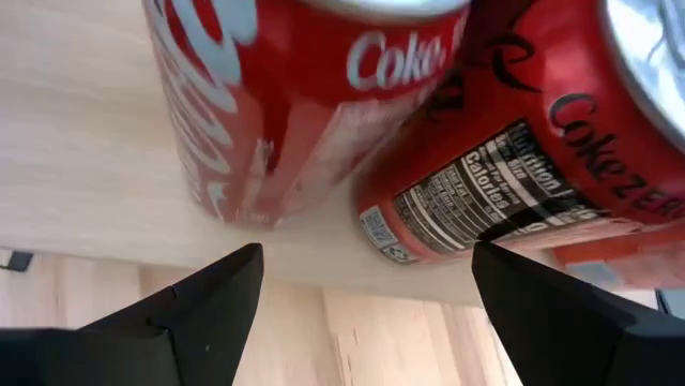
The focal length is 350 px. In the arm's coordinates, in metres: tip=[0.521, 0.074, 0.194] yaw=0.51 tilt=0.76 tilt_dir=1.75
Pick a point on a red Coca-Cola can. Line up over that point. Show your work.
Red Coca-Cola can: pixel (298, 78)
Where the gripper would land: (327, 275)
Offset right in the image ≈ -0.035 m
Offset up in the image ≈ 0.016 m
Image right, in the arm's axes = (cos(yaw), sin(yaw)) = (cos(0.51), sin(0.51)) = (0.873, 0.488)
Image up, in the arm's axes = (-sin(yaw), cos(yaw)) = (-0.488, 0.873)
Move = offset right * image right + offset up * image up = -0.035 * (0.873, 0.488) + 0.016 * (-0.488, 0.873) = (-0.038, -0.003) m
Target = tip + move = (0.521, 0.074) + (-0.038, -0.003) = (0.483, 0.071) m
Distance to move = sqrt((-0.038)^2 + (-0.003)^2) = 0.038 m
Already lined up (within 0.02 m)? 0.038 >= 0.02, so no
